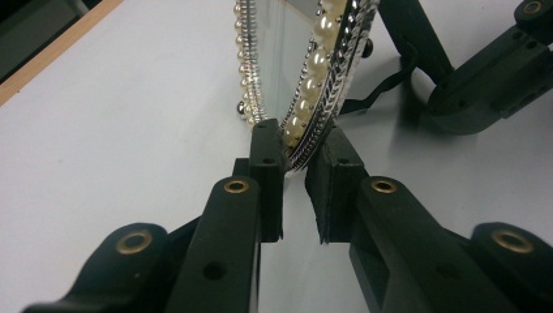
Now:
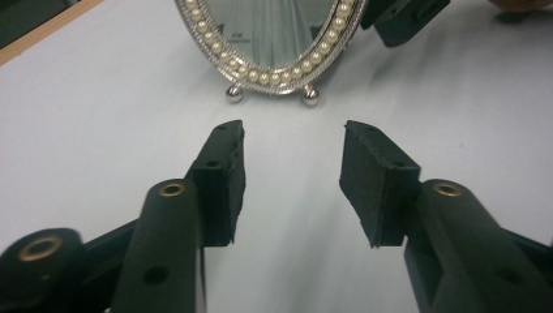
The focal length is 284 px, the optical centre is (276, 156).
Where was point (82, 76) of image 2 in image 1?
[84, 117]
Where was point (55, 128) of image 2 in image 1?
[56, 190]
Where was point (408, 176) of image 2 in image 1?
on the gripper
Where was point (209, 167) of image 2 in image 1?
on the gripper
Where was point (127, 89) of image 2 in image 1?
[133, 133]
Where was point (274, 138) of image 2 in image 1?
hidden
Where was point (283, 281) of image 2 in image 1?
out of view
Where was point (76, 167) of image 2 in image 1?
[81, 247]
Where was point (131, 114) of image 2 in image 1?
[140, 168]
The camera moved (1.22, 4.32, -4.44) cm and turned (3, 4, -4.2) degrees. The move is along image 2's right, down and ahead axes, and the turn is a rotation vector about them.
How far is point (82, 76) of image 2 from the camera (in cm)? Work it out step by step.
Same point in image 1: (84, 117)
Lens distortion: small
Corrected for the turn = (84, 117) rotated by (-3, -4, 4.2) degrees = (58, 115)
Disparity in y = 115 - 76 = 39 px
Pixels from centre = 115 - 156 = -41 px
Depth = (focal length · move down - pixels from centre · move ahead) / disparity = (284 · 4.32 - (-41) · (-4.44)) / 39 = (1226.88 - 182.04) / 39 = 1044.84 / 39 = 26.8 cm
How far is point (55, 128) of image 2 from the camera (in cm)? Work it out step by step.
Same point in image 1: (56, 190)
Lens distortion: small
Corrected for the turn = (56, 190) rotated by (-3, -4, 4.2) degrees = (18, 190)
Disparity in y = 190 - 128 = 62 px
Pixels from centre = 190 - 156 = 34 px
Depth = (focal length · move down - pixels from centre · move ahead) / disparity = (284 · 4.32 - 34 · (-4.44)) / 62 = (1226.88 - (-150.96)) / 62 = 1377.84 / 62 = 22.2 cm
